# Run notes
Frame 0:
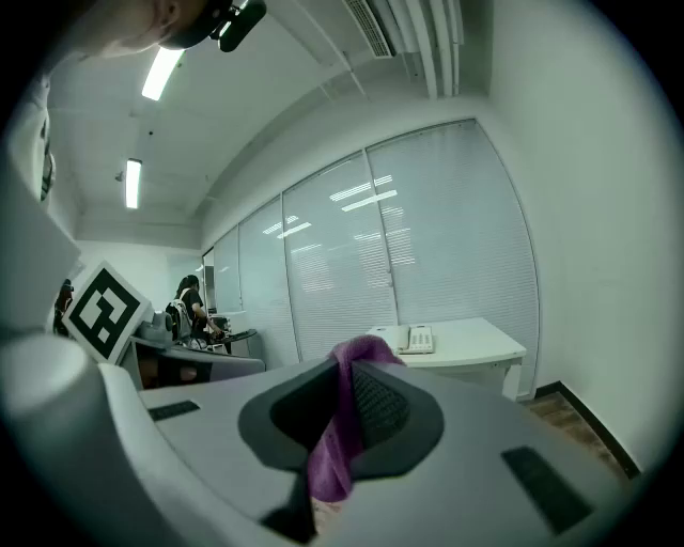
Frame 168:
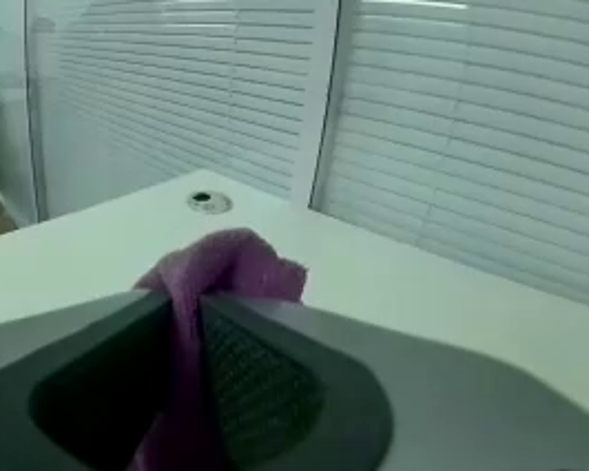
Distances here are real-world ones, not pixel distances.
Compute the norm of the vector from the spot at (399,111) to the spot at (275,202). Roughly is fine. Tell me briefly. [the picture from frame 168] Somewhere around 0.2 m.
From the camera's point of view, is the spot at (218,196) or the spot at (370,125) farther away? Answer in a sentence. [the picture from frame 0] The spot at (218,196) is more distant.
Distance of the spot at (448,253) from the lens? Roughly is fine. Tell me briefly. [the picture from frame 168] 0.5 m or so.
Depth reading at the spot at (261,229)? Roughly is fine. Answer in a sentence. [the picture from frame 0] That's 2.1 m.
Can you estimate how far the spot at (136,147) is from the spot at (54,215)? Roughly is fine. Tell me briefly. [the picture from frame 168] Around 0.7 m.
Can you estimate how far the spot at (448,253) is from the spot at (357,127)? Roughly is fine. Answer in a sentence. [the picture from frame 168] I get 0.2 m.
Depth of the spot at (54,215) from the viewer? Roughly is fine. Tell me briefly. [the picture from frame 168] Estimated at 1.1 m.
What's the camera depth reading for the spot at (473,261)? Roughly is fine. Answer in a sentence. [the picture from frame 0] I'd estimate 1.0 m.
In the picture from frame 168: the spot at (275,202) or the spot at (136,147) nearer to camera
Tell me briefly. Looks like the spot at (275,202).
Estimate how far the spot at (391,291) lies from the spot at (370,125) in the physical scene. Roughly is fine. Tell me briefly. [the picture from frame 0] Roughly 1.7 m in a straight line.
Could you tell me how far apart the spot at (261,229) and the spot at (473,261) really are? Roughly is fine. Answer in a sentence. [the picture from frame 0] My estimate is 2.4 m.
